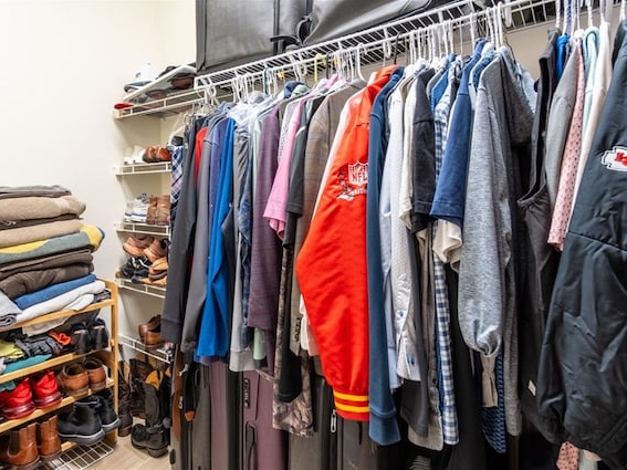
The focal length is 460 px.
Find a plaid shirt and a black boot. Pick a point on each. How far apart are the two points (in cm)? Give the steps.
Plaid shirt: pixel (439, 275), depth ~ 85.2 cm
Black boot: pixel (124, 399), depth ~ 185.6 cm
Offset in the image plane ~ 107.3 cm
Depth offset = 185.6 - 85.2 = 100.4 cm
Total distance = sqrt(offset in the image plane**2 + depth offset**2) = sqrt(107.3**2 + 100.4**2) = 146.9 cm
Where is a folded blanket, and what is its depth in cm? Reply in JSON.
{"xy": [34, 248], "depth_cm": 148.3}
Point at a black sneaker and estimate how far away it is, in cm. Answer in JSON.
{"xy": [81, 423], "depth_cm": 157.5}
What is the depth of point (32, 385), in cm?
150.4
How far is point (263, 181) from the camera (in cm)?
108.0
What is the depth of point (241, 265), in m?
1.111
